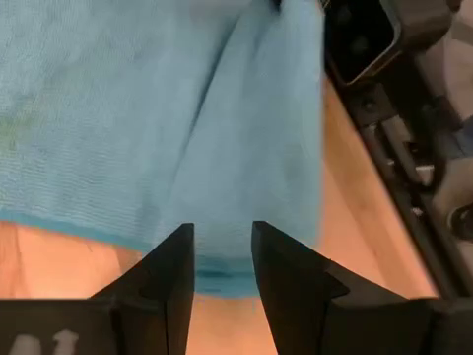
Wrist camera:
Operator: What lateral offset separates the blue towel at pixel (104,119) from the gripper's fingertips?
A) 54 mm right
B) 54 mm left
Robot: B)
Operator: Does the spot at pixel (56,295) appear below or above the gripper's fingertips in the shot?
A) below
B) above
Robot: A)
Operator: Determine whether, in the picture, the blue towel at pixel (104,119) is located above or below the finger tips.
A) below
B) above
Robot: B)
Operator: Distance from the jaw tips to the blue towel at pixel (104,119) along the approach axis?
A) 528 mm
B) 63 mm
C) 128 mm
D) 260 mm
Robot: B)
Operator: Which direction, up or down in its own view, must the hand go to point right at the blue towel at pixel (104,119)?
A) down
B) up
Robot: B)
